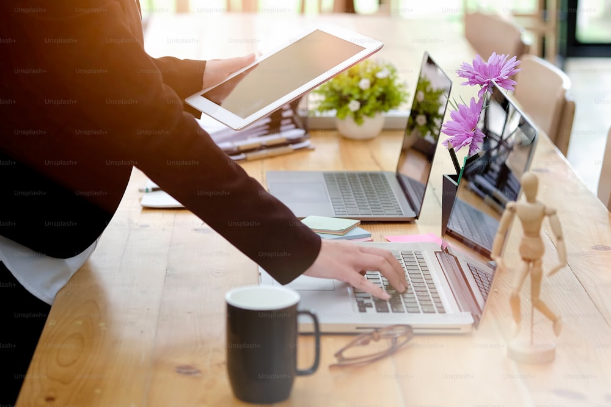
A gripper closing on the wooden mannequin figure needs an opening of about six centimetres.
Looking at the pink sticky note and the laptop keyboard at pixel (x=413, y=293), the one further back is the pink sticky note.
Based on the photo, the length of the silver laptop at pixel (x=428, y=276) is estimated at thirty-three centimetres.
Physically, the wooden mannequin figure is about nineteen centimetres in length.
Judging true size, the larger of the pink sticky note and the white tablet at pixel (x=282, y=75) is the white tablet.
From the viewpoint of this photo, the white tablet at pixel (x=282, y=75) is one hundred forty-five centimetres away.
